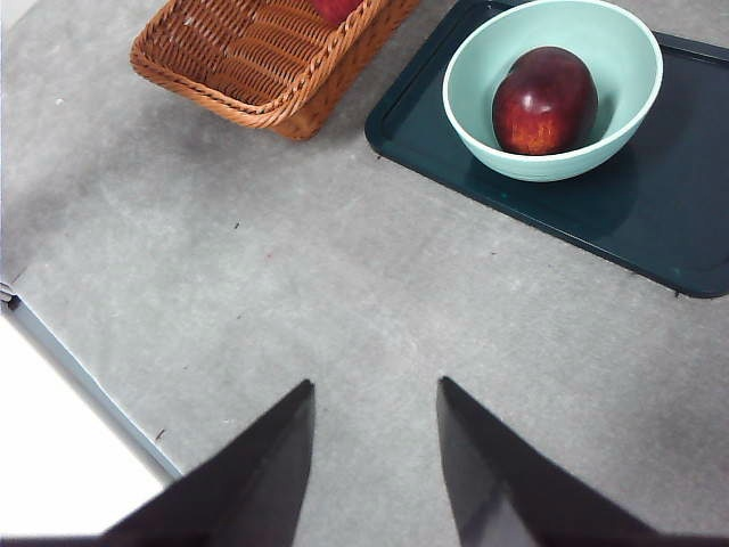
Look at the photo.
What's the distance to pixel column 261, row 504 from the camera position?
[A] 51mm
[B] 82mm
B
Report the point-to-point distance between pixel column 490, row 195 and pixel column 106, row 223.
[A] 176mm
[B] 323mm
B
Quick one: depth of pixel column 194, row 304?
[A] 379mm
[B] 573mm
A
